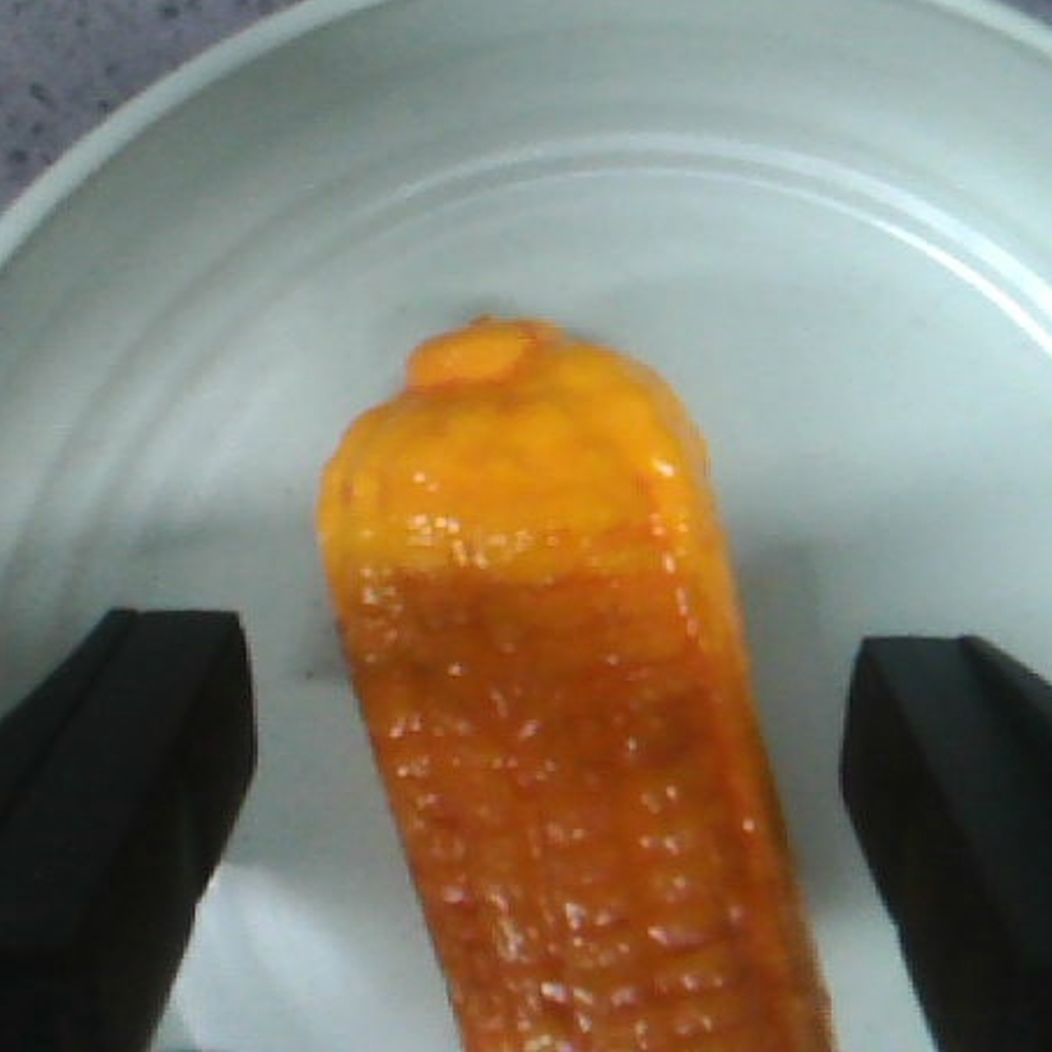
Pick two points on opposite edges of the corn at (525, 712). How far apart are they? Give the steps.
True size ≈ 4.0 cm
Opposite edges: (375, 746), (747, 664)
Size in the image = √((747 - 375)² + (746 - 664)²) = 381 px
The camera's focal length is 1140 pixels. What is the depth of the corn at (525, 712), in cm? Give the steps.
Distance from the camera = focal length × true size / size in the image = 1140 × 4.0 / 381 = 12.0 cm
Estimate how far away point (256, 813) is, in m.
0.142
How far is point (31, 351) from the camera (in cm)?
12.9
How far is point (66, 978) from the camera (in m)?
0.070
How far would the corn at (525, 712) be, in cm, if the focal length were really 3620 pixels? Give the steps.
Distance from the camera = focal length × true size / size in the image = 3620 × 4.0 / 381 = 38.0 cm
